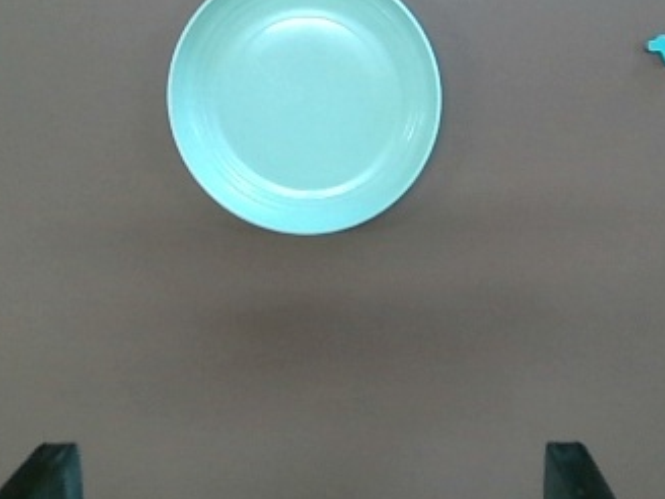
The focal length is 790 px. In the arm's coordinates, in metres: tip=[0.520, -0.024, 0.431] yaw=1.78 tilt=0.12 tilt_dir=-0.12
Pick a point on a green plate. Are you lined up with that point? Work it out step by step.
Green plate: at (303, 67)
Where the gripper would land: (372, 131)
Gap right in the image ≈ -0.050 m
Gap up in the image ≈ 0.048 m
Image right, in the arm's axes = (cos(yaw), sin(yaw)) = (cos(1.78), sin(1.78)) = (-0.208, 0.978)
Image up, in the arm's axes = (-sin(yaw), cos(yaw)) = (-0.978, -0.208)
Move = gap right · image right + gap up · image up = -0.050 · (-0.208, 0.978) + 0.048 · (-0.978, -0.208) = (-0.037, -0.059) m
Goal = tip + move = (0.520, -0.024) + (-0.037, -0.059) = (0.483, -0.083) m
Length of the move = √((-0.037)² + (-0.059)²) = 0.070 m
Lined up (within 0.02 m)? 0.070 ≥ 0.02, so no
